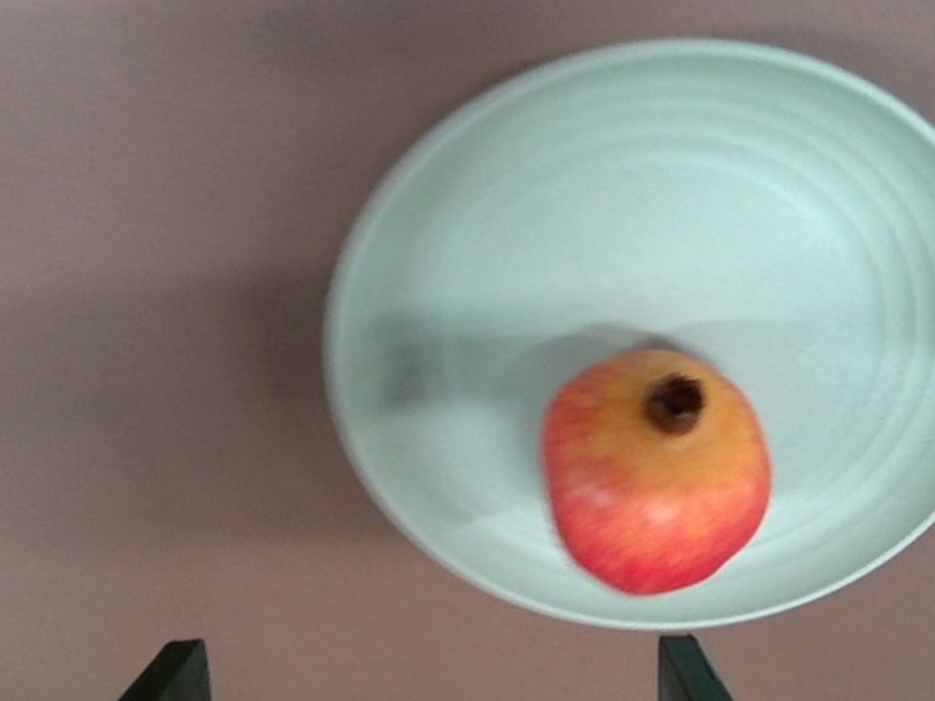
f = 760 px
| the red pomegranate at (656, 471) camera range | 23 cm. |
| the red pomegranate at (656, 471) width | 7 cm. |
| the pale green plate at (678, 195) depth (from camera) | 24 cm. |
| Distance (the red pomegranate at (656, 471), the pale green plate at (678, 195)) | 9 cm. |
